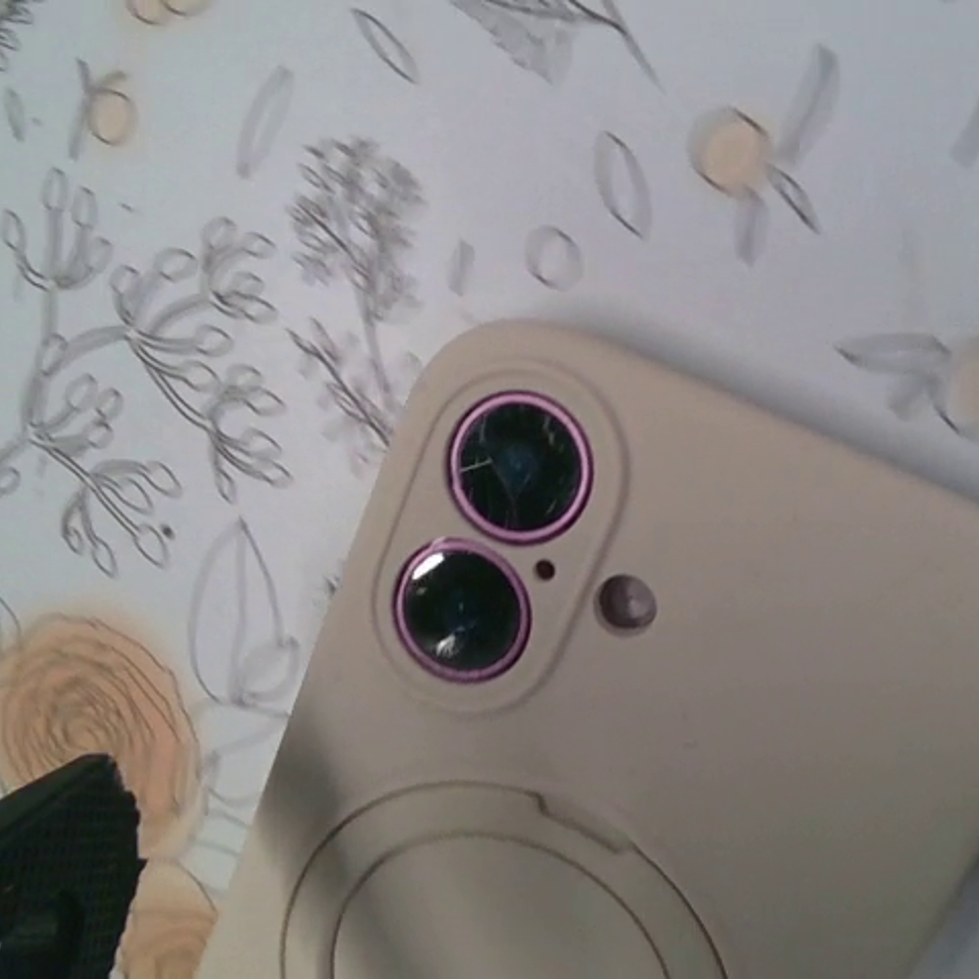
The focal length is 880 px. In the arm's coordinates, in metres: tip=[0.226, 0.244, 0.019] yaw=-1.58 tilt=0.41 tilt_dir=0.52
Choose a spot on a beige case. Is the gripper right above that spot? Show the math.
Beige case: pixel (702, 804)
Going straight down, the gripper lands at: (576, 808)
Error right in the picture ≈ 0.013 m
Error up in the picture ≈ 0.002 m
Picture right, in the arm's axes = (cos(yaw), sin(yaw)) = (cos(-1.58), sin(-1.58)) = (-0.009, -1.000)
Picture up, in the arm's axes = (-sin(yaw), cos(yaw)) = (1.000, -0.009)
Move = error right × picture right + error up × picture up = 0.013 × (-0.009, -1.000) + 0.002 × (1.000, -0.009) = (0.002, -0.013) m
Goal = tip + move = (0.226, 0.244) + (0.002, -0.013) = (0.228, 0.231) m
Distance to move = √(0.002² + (-0.013)²) = 0.013 m
Lined up (within 0.02 m)? 0.013 < 0.02, so yes
